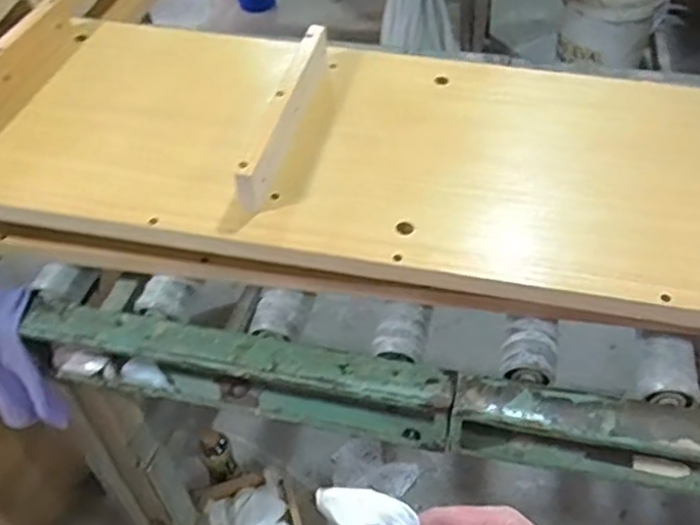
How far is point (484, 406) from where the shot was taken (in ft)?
2.31

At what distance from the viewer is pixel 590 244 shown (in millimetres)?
711

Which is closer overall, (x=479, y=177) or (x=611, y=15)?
(x=479, y=177)

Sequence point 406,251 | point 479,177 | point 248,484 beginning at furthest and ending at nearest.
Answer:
point 248,484
point 479,177
point 406,251

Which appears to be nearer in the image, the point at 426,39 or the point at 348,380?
the point at 348,380

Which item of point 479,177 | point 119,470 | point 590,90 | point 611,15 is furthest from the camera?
point 611,15

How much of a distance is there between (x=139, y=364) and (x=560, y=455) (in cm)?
51.8

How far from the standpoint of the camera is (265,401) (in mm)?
829

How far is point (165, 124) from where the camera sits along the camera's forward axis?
0.86m

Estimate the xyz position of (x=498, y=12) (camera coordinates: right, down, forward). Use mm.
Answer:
(577, -974, 2612)

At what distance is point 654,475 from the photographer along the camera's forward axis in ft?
2.42

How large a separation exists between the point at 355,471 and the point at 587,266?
874mm

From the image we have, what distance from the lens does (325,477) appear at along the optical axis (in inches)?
56.32

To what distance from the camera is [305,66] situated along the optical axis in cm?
87.3

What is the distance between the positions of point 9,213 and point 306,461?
2.857 ft

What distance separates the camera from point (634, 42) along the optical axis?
2020 millimetres

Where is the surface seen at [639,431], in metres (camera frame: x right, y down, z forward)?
(0.290, 0.170, 0.664)

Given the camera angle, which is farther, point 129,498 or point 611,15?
point 611,15

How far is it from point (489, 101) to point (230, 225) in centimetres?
37.7

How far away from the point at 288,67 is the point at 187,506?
77.8 centimetres

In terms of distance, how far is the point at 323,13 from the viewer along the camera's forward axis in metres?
2.34

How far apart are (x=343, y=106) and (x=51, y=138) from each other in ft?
1.17

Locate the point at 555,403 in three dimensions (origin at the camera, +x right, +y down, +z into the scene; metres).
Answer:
(0.214, 0.147, 0.696)
